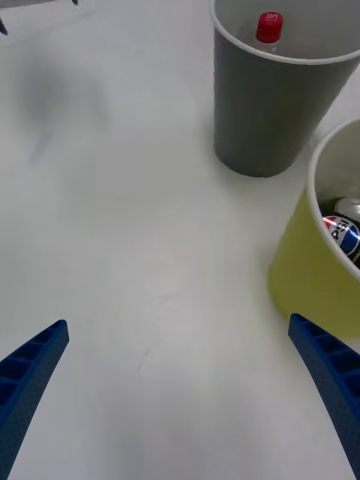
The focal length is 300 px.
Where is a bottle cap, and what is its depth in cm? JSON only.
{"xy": [270, 27], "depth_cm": 36.8}
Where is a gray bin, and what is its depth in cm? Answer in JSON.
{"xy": [270, 105], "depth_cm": 37.1}
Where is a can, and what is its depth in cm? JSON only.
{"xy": [343, 233], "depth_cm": 32.7}
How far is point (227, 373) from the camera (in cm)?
38.6
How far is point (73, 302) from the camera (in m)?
0.420
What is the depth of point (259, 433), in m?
0.357
